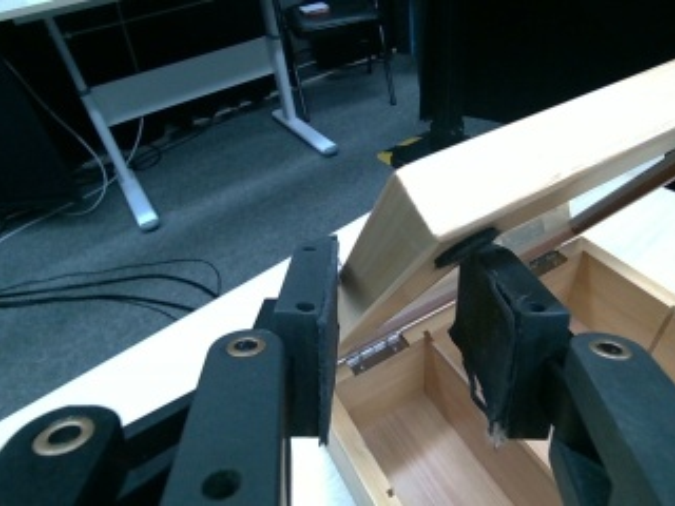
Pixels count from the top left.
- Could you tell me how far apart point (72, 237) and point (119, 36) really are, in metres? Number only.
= 0.77
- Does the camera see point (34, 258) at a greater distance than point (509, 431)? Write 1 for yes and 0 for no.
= 1
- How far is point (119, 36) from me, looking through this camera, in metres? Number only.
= 1.76
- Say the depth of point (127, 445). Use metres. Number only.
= 0.06
